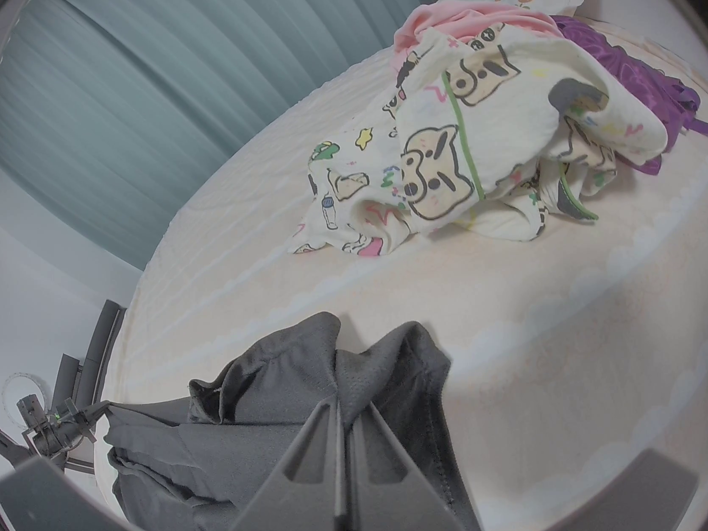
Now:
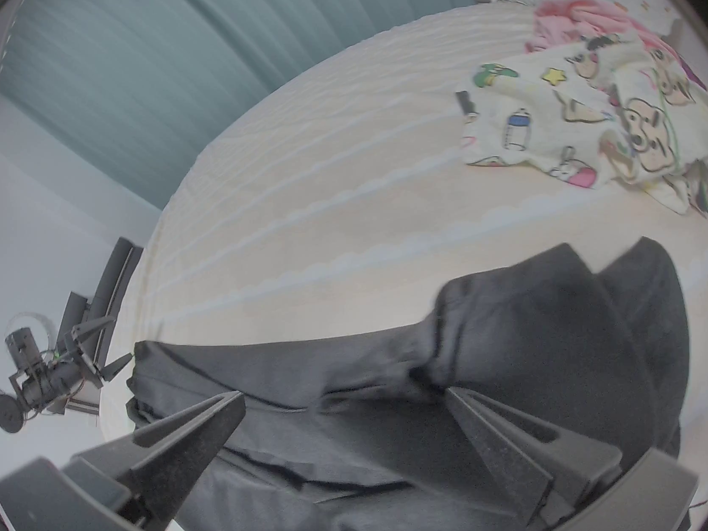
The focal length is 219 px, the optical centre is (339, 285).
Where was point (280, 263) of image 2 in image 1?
[192, 340]
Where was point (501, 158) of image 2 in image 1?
[310, 245]
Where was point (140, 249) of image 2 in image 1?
[123, 312]
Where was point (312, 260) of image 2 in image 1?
[206, 339]
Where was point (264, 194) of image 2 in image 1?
[194, 277]
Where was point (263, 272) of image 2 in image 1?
[184, 347]
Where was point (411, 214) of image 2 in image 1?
[254, 303]
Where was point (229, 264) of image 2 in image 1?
[170, 338]
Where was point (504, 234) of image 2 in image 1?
[297, 317]
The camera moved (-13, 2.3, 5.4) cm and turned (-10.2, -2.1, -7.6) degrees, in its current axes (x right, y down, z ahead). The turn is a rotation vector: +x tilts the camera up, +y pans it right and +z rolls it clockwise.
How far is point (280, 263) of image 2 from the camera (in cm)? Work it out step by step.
In image 1: (192, 340)
Lens distortion: too large to triangulate
Depth by eye ≈ 21.1 cm
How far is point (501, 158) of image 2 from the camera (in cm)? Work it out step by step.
In image 1: (310, 245)
Lens distortion: too large to triangulate
Depth by eye ≈ 12.6 cm
